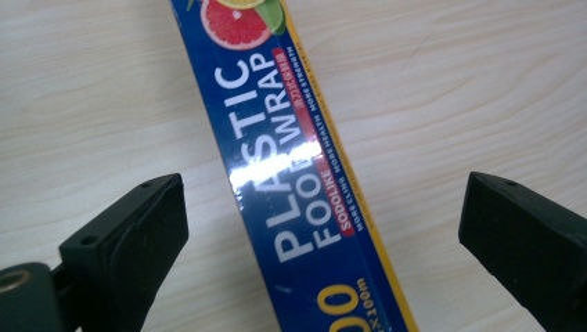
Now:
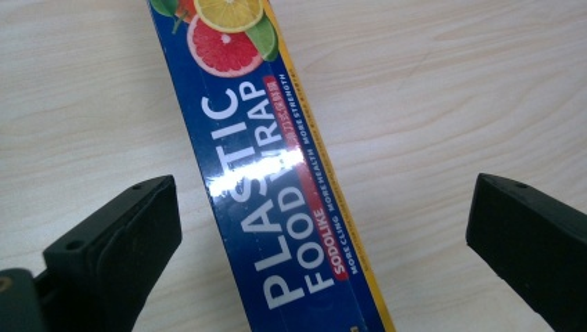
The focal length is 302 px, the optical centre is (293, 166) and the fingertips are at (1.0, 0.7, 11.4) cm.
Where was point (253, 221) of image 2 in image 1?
[264, 181]
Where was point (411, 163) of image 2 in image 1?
[414, 140]
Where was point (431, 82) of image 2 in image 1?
[432, 63]
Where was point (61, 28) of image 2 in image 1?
[80, 14]
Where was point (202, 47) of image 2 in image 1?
[215, 23]
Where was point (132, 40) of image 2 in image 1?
[145, 25]
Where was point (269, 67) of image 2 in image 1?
[277, 40]
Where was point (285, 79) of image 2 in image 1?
[293, 51]
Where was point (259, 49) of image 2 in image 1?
[268, 23]
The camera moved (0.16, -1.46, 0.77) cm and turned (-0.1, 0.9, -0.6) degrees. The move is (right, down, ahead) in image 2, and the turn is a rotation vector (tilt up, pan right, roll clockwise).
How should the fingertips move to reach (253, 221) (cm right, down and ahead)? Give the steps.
Match in image 1: (264, 181)
Lens distortion: small
With the camera's turn undone = (264, 181) rotated by (0.1, -0.9, 0.6) degrees = (259, 180)
Disparity in y = 180 − 221 = -41 px
Pixels from centre = 180 − 166 = 14 px
Depth = (focal length × move down − pixels from centre × move ahead) / disparity = (302 × (-1.46) − 14 × 0.77) / (-41) = (-440.92 − 10.78) / (-41) = -451.7 / (-41) = 11.0 cm
Right of the camera = (x − centre x) × depth / focal length = (253 − 293) × 11.0 / 302 = -1.5 cm
Down from the camera = (y − centre y) × depth / focal length = (221 − 166) × 11.0 / 302 = 2.0 cm
Offset = (right, down, depth) − fingertips = (-1.5, 2.0, 11.0) − (1.0, 0.7, 11.4) = (-2.5, 1.3, -0.4) cm
Between the fingers? maybe
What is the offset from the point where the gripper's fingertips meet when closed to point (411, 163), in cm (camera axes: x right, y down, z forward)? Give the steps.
Match in image 1: (414, 140)
Lens distortion: small
With the camera's turn undone = (414, 140) rotated by (0.1, -0.9, 0.6) degrees = (409, 141)
Disparity in y = 141 − 163 = -22 px
Pixels from centre = 141 − 166 = -25 px
Depth = (focal length × move down − pixels from centre × move ahead) / disparity = (302 × (-1.46) − (-25) × 0.77) / (-22) = (-440.92 − (-19.25)) / (-22) = -421.67 / (-22) = 19.2 cm
Right of the camera = (x − centre x) × depth / focal length = (411 − 293) × 19.2 / 302 = 7.5 cm
Down from the camera = (y − centre y) × depth / focal length = (163 − 166) × 19.2 / 302 = -0.2 cm
Offset = (right, down, depth) − fingertips = (7.5, -0.2, 19.2) − (1.0, 0.7, 11.4) = (6.5, -0.9, 7.8) cm
Between the fingers? no
